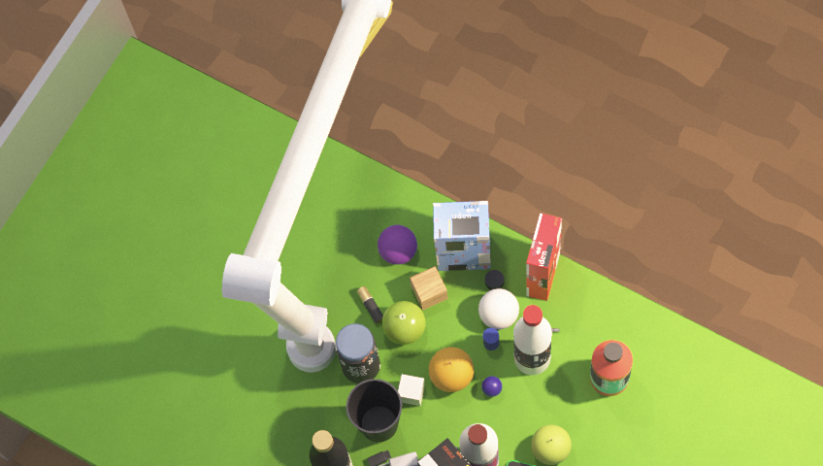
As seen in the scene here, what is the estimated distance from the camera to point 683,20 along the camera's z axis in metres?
4.099

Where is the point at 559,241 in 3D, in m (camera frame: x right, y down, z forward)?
(0.242, 0.014, 3.134)

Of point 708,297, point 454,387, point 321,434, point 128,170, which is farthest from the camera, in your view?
point 708,297

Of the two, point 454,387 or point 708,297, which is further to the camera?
point 708,297

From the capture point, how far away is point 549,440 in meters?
3.044

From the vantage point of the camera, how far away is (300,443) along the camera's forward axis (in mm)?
3127

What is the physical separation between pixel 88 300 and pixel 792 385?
1.178 m

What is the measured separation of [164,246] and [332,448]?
21.82 inches

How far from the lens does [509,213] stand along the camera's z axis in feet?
13.018

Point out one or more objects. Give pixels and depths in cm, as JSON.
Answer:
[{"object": "ball", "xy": [498, 309], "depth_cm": 311.9}, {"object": "bottle", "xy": [610, 367], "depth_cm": 301.7}]

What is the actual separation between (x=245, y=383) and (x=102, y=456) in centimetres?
26.1

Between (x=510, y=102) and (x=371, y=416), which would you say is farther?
(x=510, y=102)

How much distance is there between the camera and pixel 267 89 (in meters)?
4.098

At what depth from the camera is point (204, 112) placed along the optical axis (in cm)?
334.4

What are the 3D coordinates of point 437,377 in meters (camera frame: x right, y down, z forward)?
(0.042, 0.233, 3.094)

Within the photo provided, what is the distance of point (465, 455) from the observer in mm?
2982

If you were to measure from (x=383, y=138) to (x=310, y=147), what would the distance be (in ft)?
4.405

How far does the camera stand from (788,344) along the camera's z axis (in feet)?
12.585
